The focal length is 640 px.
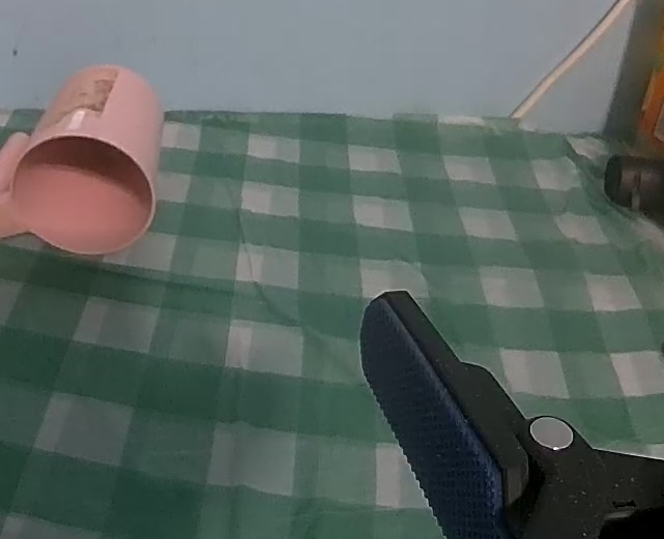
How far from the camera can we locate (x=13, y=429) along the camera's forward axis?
0.233 meters

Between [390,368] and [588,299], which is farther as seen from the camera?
[588,299]

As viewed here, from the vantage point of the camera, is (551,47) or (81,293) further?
(551,47)

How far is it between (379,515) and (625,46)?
1.317 ft

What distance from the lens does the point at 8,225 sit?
0.300m

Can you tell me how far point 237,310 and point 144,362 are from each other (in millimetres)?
55

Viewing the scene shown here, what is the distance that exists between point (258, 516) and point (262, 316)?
0.107 m

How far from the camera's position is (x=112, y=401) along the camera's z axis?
0.837 ft

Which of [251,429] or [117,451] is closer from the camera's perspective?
[117,451]

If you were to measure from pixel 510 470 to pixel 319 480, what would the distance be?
0.179 meters

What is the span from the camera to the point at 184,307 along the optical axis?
303 mm

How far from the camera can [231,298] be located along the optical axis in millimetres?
314

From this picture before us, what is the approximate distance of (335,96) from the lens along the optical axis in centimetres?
44.9

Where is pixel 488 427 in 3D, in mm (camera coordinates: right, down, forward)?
(23, 22, 87)

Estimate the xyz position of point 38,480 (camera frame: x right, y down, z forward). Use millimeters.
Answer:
(-105, 86, 219)

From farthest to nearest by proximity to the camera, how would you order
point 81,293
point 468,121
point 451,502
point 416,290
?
point 468,121 > point 416,290 > point 81,293 > point 451,502

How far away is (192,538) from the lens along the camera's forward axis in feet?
0.717

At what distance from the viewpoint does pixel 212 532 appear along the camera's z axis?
0.222 meters

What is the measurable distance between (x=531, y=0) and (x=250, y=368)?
0.325 m

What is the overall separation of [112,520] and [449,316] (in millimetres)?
188

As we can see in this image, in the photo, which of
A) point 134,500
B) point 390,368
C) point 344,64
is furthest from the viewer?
point 344,64

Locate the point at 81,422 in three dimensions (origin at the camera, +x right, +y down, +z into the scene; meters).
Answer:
(-0.097, 0.066, 0.244)

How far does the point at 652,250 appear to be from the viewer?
1.281 ft
